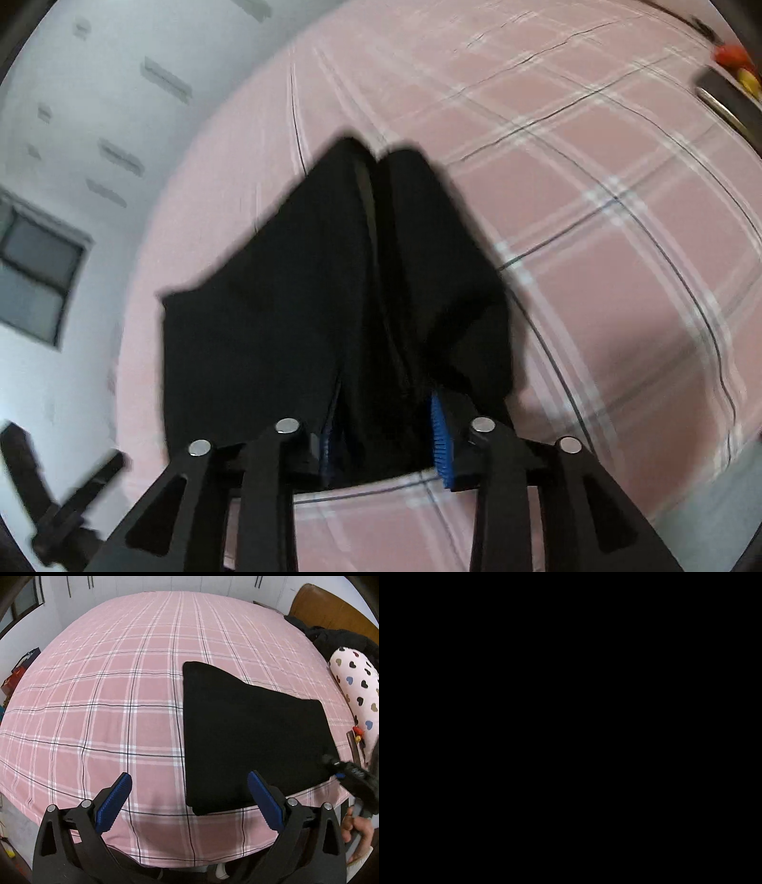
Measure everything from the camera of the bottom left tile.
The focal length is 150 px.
**The pink plaid bed at column 107, row 694 to pixel column 153, row 685, how far? Roughly is fine. Use a full sentence.**
Between the pink plaid bed at column 107, row 694 and pixel column 153, row 685, the distance is 89 millimeters.

**How far are the black pants at column 248, row 730 and pixel column 108, row 737 from each other? Roughly is fine. Use a full sentence.**
As the crow flies, the black pants at column 248, row 730 to pixel column 108, row 737 is 218 millimeters.

**Let me know the depth of the pink plaid bed at column 107, row 694. Roughly is fine. Use a full sentence.**
The pink plaid bed at column 107, row 694 lies at roughly 229 millimeters from the camera.

**From this vantage point, how far off is pixel column 108, row 737? Roughly is fine. Use a full sentence.**
Pixel column 108, row 737 has a depth from the camera of 194 millimeters.

**If I'm looking through this camera, how far away is pixel column 243, row 790? Roughly is fine. Use a full sentence.**
The picture puts pixel column 243, row 790 at a depth of 175 millimeters.

